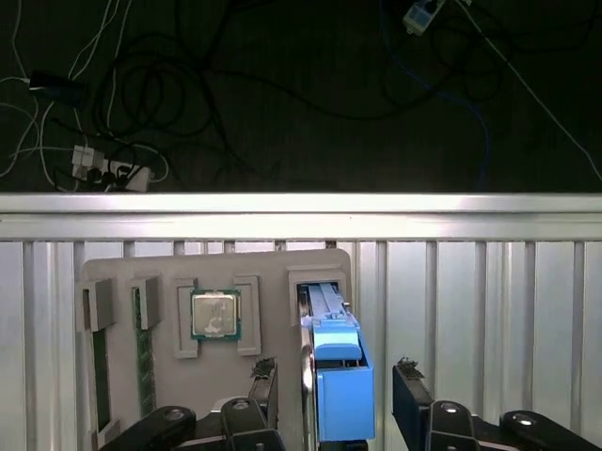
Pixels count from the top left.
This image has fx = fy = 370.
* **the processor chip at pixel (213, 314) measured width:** 3.5 cm
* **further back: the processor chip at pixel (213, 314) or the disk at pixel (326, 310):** the processor chip
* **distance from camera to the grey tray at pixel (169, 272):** 28.1 cm
